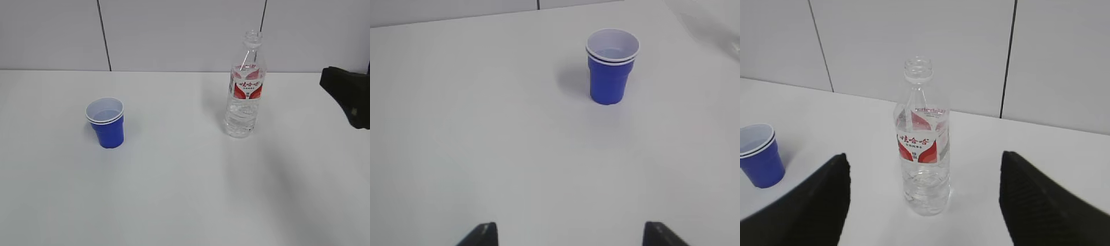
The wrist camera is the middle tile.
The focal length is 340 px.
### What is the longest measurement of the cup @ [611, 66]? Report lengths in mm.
102 millimeters.

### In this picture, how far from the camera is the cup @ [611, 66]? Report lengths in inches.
17.3 inches.

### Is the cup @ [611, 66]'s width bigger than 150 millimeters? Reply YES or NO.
NO.

